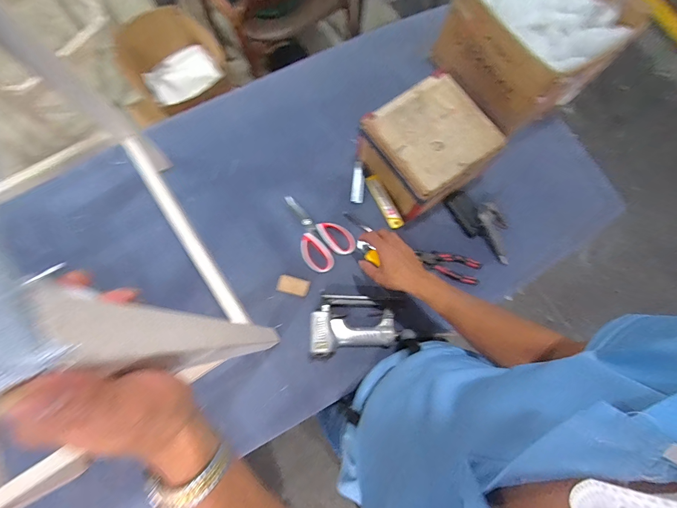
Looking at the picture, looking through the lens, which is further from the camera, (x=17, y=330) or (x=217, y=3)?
(x=217, y=3)

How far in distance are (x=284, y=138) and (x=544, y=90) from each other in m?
0.58

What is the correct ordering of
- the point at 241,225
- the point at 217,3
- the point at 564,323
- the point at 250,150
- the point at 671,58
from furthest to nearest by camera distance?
the point at 671,58, the point at 564,323, the point at 217,3, the point at 250,150, the point at 241,225

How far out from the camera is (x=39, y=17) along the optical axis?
1559mm

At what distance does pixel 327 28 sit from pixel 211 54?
0.65m

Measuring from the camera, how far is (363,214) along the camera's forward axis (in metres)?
0.70

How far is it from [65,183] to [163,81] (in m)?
0.80

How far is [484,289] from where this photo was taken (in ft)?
2.45

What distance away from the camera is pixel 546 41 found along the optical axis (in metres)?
0.66

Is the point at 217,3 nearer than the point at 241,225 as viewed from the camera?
No

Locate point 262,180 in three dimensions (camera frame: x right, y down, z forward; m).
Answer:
(-0.183, -0.176, 0.738)

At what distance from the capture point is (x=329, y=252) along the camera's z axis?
67.4 cm

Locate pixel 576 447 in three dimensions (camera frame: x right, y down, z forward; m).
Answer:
(0.141, 0.115, 0.182)

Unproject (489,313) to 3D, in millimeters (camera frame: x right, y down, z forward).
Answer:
(232, 90, 471)

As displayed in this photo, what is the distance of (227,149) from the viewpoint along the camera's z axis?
79.7 cm

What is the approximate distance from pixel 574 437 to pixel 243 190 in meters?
0.69

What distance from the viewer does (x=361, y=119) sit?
62.5 centimetres

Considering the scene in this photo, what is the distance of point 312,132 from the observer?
0.79 m

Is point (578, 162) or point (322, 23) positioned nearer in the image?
point (578, 162)

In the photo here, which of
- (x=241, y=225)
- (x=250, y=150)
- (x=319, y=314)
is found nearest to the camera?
(x=319, y=314)

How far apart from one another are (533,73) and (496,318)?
47.6cm

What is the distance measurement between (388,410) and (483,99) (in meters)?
0.76

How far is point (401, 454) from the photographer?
0.32 metres
